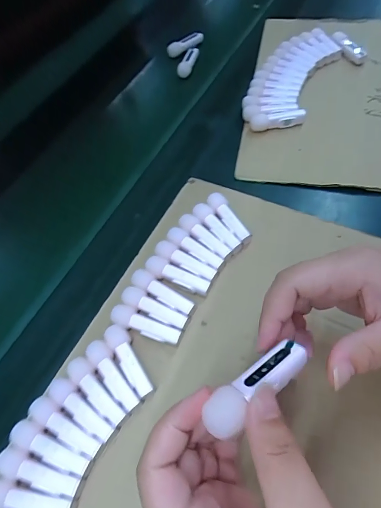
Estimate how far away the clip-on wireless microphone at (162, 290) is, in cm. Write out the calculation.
Edge pixels: (133, 274), (191, 310)
Physical span across the line of sight ≈ 6.2 cm
Span in the image = √((191 - 133)² + (310 - 274)²) = 68 px
Focal length ≈ 350 px
Distance = focal length · physical span / span in the image = 350 · 6.2 / 68 = 31.9 cm
